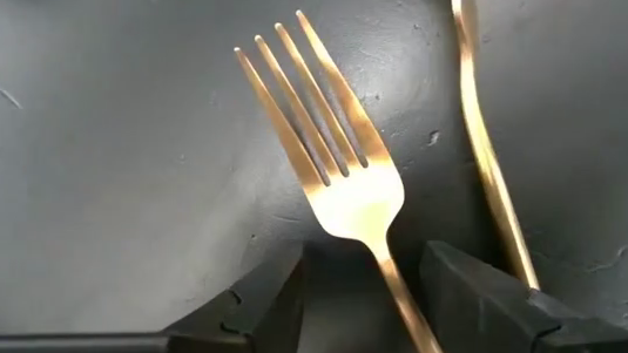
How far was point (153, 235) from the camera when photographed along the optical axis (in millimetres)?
119

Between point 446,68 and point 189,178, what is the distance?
79 mm

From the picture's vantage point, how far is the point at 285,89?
10.7cm

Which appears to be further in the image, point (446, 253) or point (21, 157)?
point (21, 157)

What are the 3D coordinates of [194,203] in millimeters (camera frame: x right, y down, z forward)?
(-36, 8, 116)

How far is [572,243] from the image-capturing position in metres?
0.092

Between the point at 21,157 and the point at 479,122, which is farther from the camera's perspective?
the point at 21,157

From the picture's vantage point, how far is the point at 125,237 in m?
0.121

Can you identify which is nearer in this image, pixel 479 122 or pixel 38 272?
pixel 479 122

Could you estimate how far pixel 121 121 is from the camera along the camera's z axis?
12.1 cm

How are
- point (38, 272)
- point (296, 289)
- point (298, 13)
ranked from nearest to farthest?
point (296, 289) < point (298, 13) < point (38, 272)

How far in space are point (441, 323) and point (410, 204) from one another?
3.1 cm

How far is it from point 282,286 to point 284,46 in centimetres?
6.7

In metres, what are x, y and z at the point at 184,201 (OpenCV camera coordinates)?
(-0.039, 0.008, 0.116)

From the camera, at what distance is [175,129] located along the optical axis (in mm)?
116

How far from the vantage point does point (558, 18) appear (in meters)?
0.092

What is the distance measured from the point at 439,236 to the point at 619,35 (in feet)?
0.212

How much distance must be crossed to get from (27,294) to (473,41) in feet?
0.526

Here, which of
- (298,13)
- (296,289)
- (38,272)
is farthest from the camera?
(38,272)

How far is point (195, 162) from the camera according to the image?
0.115 metres

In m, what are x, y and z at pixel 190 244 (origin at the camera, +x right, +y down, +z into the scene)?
(-0.037, 0.021, 0.116)

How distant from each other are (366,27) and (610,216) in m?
0.078

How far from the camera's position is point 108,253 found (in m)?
0.123
